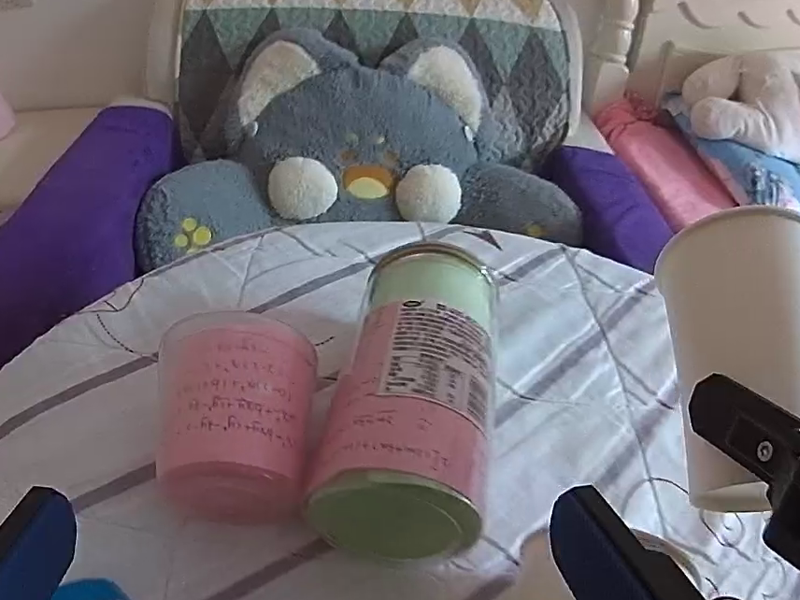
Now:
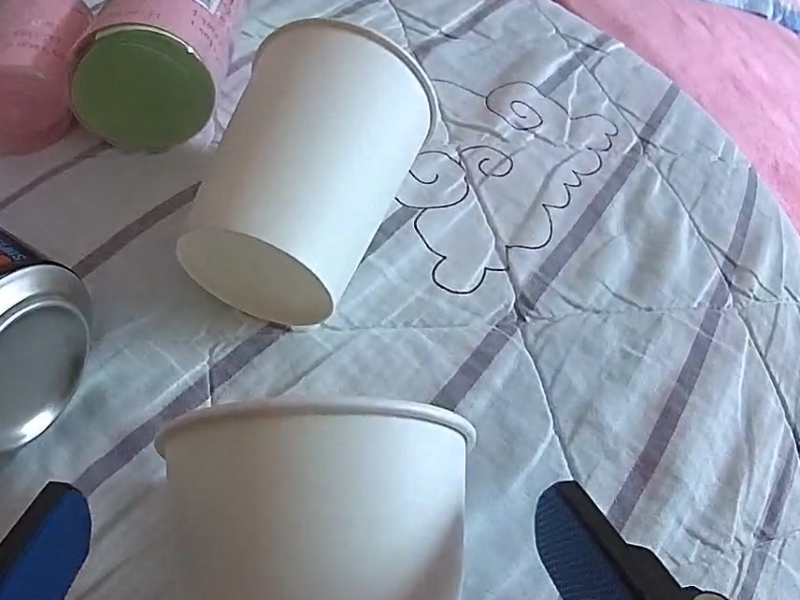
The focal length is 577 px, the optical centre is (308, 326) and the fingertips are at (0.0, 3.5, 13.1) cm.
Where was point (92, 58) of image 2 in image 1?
[349, 491]
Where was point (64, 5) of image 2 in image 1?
[289, 350]
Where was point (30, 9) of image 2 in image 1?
[255, 361]
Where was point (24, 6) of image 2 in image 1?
[247, 352]
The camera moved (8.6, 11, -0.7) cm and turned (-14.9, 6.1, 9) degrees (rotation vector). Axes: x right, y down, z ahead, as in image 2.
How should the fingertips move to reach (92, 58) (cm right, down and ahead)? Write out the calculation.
In image 1: (349, 491)
Lens distortion: too large to triangulate
Depth ≈ 19.9 cm
Right of the camera ≈ -8.6 cm
Down from the camera ≈ -10.6 cm
Offset = (right, down, depth) - fingertips = (-8.6, -10.6, 19.9) - (0.0, 3.5, 13.1) = (-8.6, -14.1, 6.8) cm
Between the fingers? no
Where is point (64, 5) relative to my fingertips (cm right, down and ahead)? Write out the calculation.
In image 1: (289, 350)
Lens distortion: too large to triangulate
Depth ≈ 22.9 cm
Right of the camera ≈ -11.8 cm
Down from the camera ≈ -15.5 cm
Offset = (right, down, depth) - fingertips = (-11.8, -15.5, 22.9) - (0.0, 3.5, 13.1) = (-11.8, -19.0, 9.8) cm
Between the fingers? no
